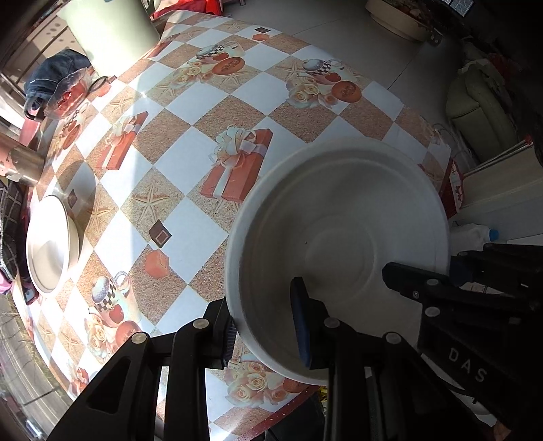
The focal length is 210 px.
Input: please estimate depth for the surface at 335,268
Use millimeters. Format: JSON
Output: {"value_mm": 132}
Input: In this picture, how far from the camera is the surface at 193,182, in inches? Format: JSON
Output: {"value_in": 8.2}
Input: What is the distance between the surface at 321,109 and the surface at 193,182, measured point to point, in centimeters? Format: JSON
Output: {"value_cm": 18.1}
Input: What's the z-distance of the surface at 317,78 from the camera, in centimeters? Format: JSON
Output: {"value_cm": 23.5}
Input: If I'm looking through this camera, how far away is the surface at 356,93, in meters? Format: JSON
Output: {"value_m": 0.232}
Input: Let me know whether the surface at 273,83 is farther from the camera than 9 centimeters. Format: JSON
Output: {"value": true}
